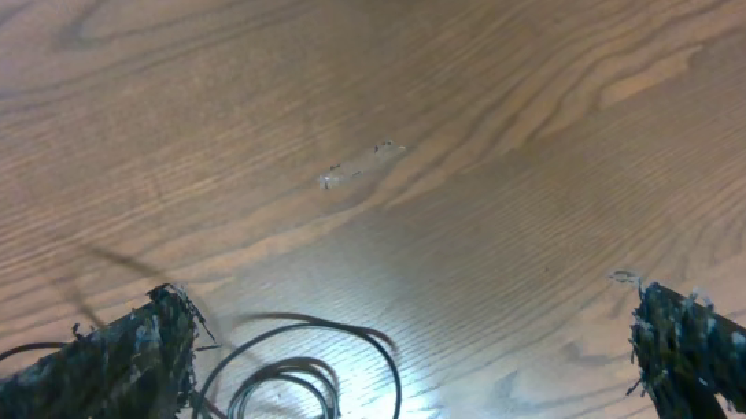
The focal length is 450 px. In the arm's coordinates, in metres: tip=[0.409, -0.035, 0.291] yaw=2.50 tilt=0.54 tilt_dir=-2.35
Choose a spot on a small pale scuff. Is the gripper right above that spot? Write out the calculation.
Small pale scuff: at (359, 164)
Going straight down, the gripper lands at: (375, 246)
Offset right in the picture ~ -0.015 m
Offset up in the picture ~ 0.071 m
Picture right, in the arm's axes = (cos(yaw), sin(yaw)) = (cos(2.50), sin(2.50)) = (-0.801, 0.598)
Picture up, in the arm's axes = (-sin(yaw), cos(yaw)) = (-0.598, -0.801)
Move = offset right * picture right + offset up * picture up = -0.015 * (-0.801, 0.598) + 0.071 * (-0.598, -0.801) = (-0.030, -0.066) m
Target = tip + move = (0.409, -0.035) + (-0.030, -0.066) = (0.379, -0.101) m
Length of the move = sqrt((-0.030)**2 + (-0.066)**2) = 0.072 m
Lined up (within 0.02 m)? 0.072 >= 0.02, so no
